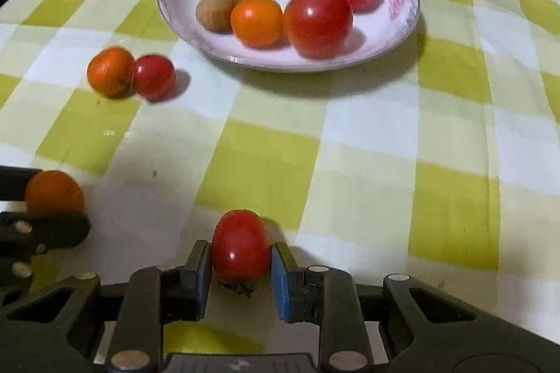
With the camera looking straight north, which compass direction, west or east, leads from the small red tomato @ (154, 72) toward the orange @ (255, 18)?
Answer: east
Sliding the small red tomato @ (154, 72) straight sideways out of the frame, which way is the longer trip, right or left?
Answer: right
